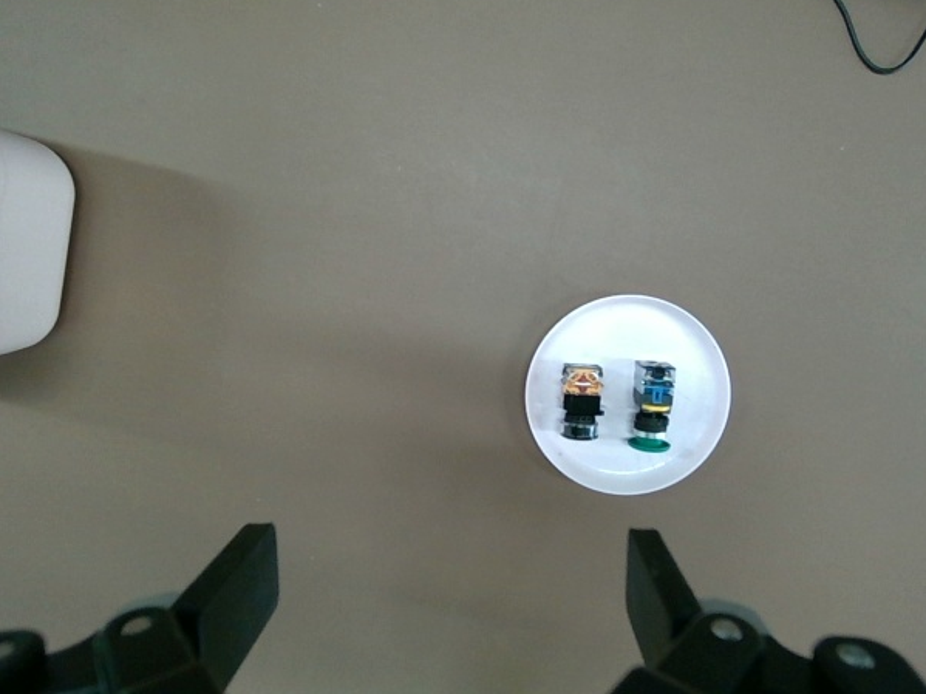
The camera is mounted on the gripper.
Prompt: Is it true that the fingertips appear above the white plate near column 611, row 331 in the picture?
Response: No

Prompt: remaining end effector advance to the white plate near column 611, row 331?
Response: Around 15.2 inches

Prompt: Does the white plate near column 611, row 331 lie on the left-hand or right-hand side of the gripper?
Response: Right

